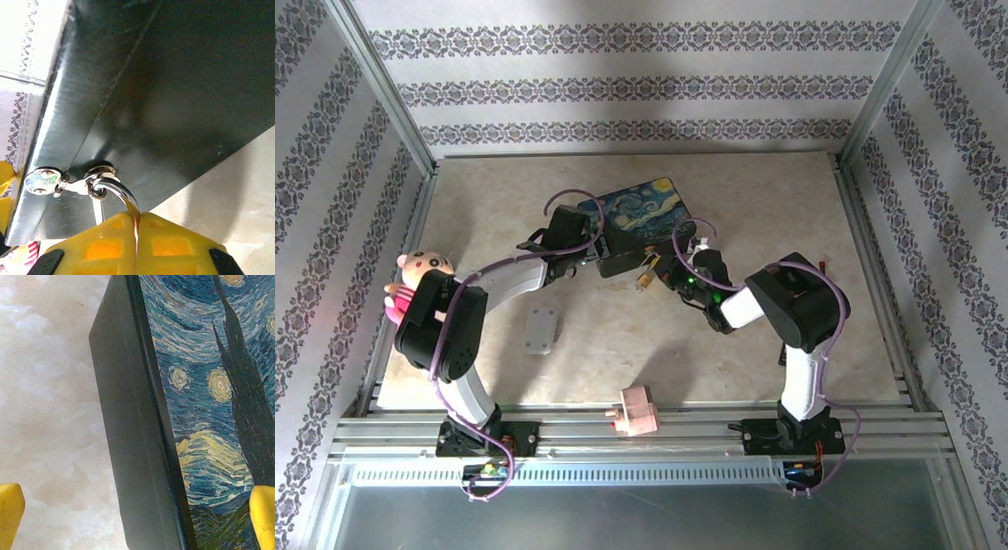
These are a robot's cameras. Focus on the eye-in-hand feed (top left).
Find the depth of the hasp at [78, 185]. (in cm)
~10.0 cm
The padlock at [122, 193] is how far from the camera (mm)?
~89 mm
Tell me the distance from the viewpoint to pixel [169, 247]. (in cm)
~7.2 cm
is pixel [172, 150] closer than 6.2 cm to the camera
No
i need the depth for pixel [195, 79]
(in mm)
~66 mm
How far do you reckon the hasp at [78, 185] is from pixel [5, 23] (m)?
~0.569 m
